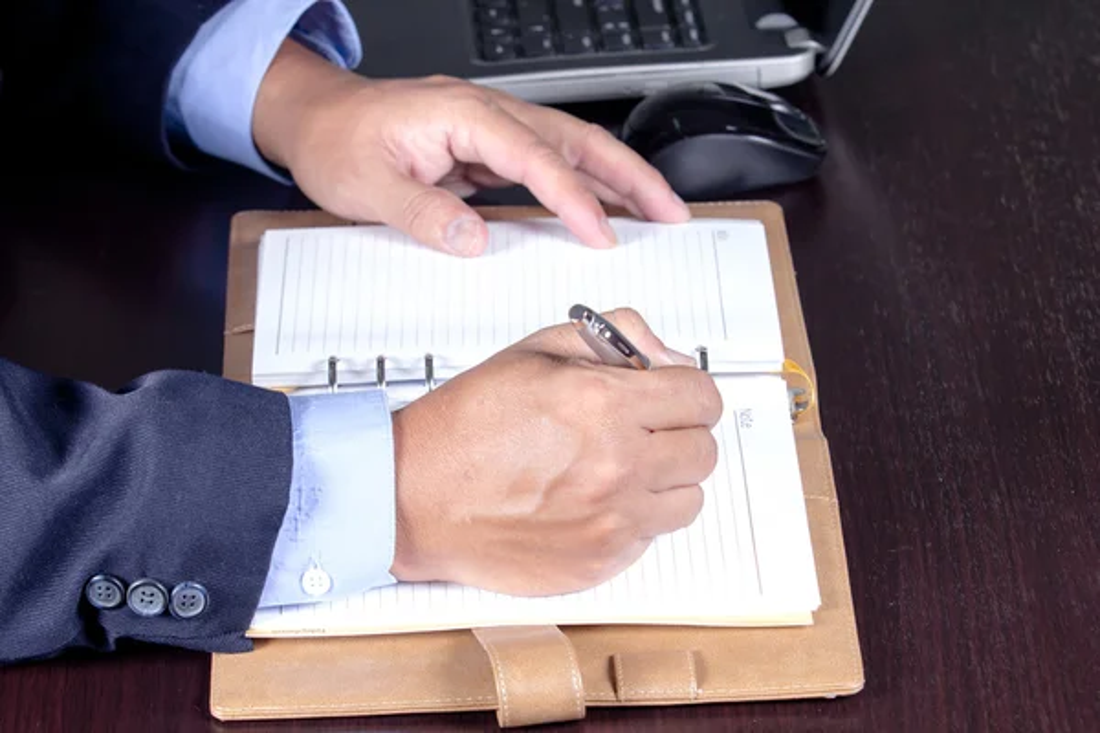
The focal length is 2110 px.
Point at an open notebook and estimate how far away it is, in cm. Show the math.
Pixel: (508, 303)
Edge pixels: (261, 275), (800, 501)
Apparent size = √((800 - 261)² + (501 - 275)²) = 584 px
True size ≈ 22.9 cm
Distance from the camera = focal length × true size / apparent size = 2110 × 22.9 / 584 = 82.7 cm
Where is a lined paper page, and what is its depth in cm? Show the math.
Pixel: (668, 576)
Edge pixels: (255, 631), (800, 504)
Apparent size = √((800 - 255)² + (631 - 504)²) = 560 px
True size ≈ 20.1 cm
Distance from the camera = focal length × true size / apparent size = 2110 × 20.1 / 560 = 75.7 cm
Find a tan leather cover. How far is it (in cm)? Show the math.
Pixel: (552, 649)
Edge pixels: (217, 655), (849, 589)
Apparent size = √((849 - 217)² + (655 - 589)²) = 635 px
True size ≈ 22.4 cm
Distance from the camera = focal length × true size / apparent size = 2110 × 22.4 / 635 = 74.4 cm
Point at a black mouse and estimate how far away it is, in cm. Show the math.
Pixel: (723, 140)
Edge pixels: (622, 131), (824, 151)
Apparent size = √((824 - 622)² + (151 - 131)²) = 203 px
True size ≈ 8.7 cm
Distance from the camera = focal length × true size / apparent size = 2110 × 8.7 / 203 = 90.4 cm
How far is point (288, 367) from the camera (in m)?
0.82
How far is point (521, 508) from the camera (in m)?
0.75
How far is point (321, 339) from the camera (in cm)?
82.4
